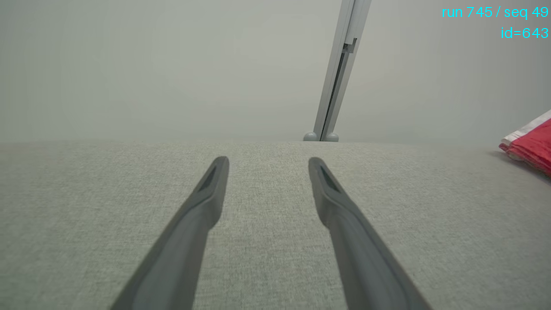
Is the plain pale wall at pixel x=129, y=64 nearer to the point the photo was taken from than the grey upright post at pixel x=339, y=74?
yes

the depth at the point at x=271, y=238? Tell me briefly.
About 159 mm from the camera.

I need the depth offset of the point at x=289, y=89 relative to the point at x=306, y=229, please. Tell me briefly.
About 398 mm further away.

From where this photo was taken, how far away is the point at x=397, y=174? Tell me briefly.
The camera is 256 mm from the point at x=397, y=174.

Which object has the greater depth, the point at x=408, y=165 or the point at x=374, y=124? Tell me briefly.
The point at x=374, y=124 is farther.

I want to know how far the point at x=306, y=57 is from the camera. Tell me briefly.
I'd estimate 529 mm.

